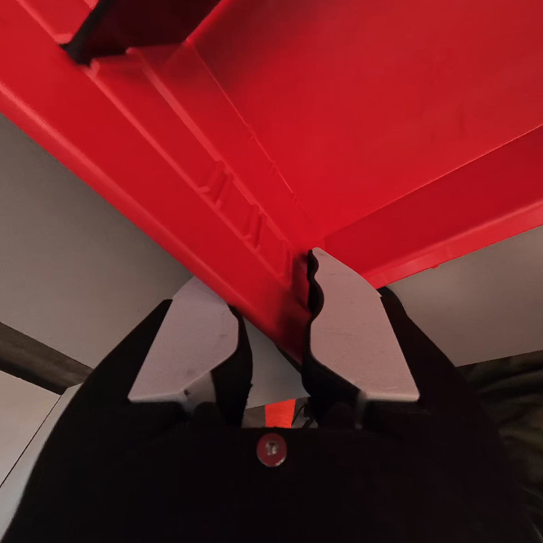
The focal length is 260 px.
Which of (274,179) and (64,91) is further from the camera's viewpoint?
(274,179)

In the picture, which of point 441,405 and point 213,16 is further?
point 213,16

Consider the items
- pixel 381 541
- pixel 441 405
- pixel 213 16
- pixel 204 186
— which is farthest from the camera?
pixel 213 16

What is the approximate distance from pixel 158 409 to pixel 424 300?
231 mm

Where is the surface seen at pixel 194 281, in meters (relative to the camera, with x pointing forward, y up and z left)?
(0.103, -0.004, 0.030)

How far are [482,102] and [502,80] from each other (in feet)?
0.034

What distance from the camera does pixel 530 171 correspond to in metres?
0.123

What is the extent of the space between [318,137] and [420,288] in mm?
153

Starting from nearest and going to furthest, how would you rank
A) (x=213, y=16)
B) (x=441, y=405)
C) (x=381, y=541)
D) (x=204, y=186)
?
(x=381, y=541) < (x=441, y=405) < (x=204, y=186) < (x=213, y=16)

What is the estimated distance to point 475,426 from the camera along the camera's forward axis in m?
0.056

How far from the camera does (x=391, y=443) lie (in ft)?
0.166

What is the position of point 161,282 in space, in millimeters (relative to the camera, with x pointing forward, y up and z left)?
(231, -9, 96)

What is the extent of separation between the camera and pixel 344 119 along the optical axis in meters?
0.136

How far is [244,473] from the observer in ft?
0.156

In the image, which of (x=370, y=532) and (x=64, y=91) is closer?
(x=370, y=532)

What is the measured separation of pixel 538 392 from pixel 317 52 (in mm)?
454

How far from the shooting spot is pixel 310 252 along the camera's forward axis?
119 mm

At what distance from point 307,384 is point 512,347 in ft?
1.007

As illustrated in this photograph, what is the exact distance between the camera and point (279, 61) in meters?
0.122

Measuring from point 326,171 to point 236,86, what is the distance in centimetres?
6.5

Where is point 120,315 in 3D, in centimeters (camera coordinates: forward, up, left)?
(26.5, -4.3, 15.0)

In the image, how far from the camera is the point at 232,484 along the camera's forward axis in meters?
0.046

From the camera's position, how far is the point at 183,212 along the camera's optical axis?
0.262 feet
